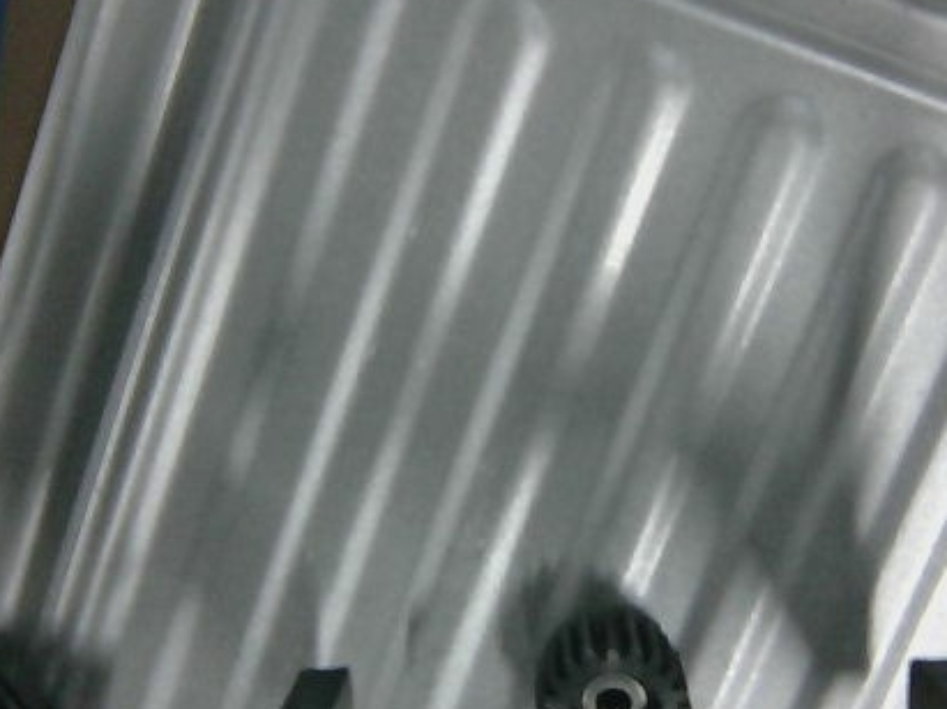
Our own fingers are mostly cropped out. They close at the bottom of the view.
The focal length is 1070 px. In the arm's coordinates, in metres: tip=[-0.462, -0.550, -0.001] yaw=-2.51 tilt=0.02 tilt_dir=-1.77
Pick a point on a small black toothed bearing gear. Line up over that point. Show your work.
Small black toothed bearing gear: pixel (611, 675)
Spot straight below the gripper: (625, 703)
Error right in the picture ≈ -0.003 m
Error up in the picture ≈ 0.010 m
Picture right, in the arm's axes = (cos(yaw), sin(yaw)) = (cos(-2.51), sin(-2.51)) = (-0.807, -0.590)
Picture up, in the arm's axes = (-sin(yaw), cos(yaw)) = (0.590, -0.807)
Move = error right * picture right + error up * picture up = -0.003 * (-0.807, -0.590) + 0.010 * (0.590, -0.807) = (0.008, -0.006) m
New position = tip + move = (-0.462, -0.550) + (0.008, -0.006) = (-0.454, -0.556) m
Distance to move = sqrt(0.008^2 + (-0.006)^2) = 0.010 m
Lined up already (within 0.02 m)? 0.010 < 0.02, so yes
